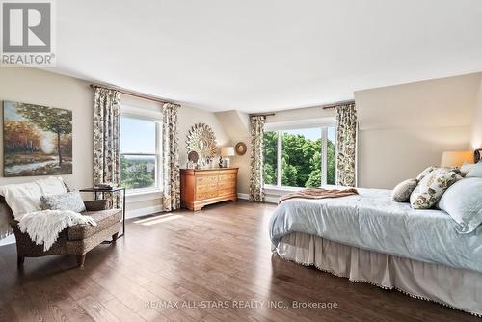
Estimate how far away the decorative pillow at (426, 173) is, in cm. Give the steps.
Edges: (417, 181), (435, 166)
True size ≈ 27.8 cm
Size in pixels = sqrt((435 - 417)^2 + (181 - 166)^2) = 23 px
Focal length ≈ 220 px
Distance = focal length * true size / size in pixels = 220 * 27.8 / 23 = 265.9 cm
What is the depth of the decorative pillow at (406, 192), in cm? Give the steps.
Edges: (409, 178), (396, 202)
True size ≈ 29.5 cm
Size in pixels = sqrt((409 - 396)^2 + (202 - 178)^2) = 27 px
Distance = focal length * true size / size in pixels = 220 * 29.5 / 27 = 240.4 cm
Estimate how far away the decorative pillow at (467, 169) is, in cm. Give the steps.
Edges: (459, 169), (477, 169)
True size ≈ 18.4 cm
Size in pixels = 477 - 459 = 18 px
Distance = focal length * true size / size in pixels = 220 * 18.4 / 18 = 224.9 cm
